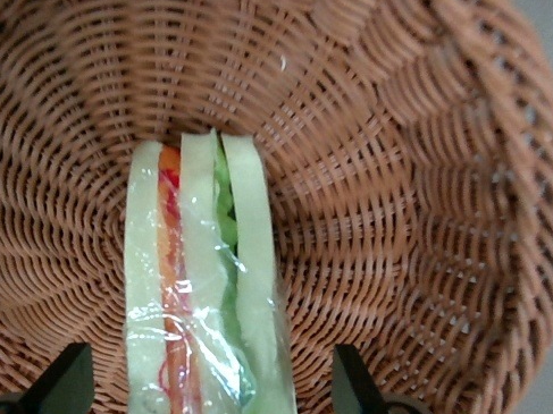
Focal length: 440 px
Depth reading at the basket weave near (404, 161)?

17.7 centimeters

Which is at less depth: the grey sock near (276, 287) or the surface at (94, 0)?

I can't find the grey sock in this picture.

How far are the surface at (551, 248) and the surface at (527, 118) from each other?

4.3 centimeters

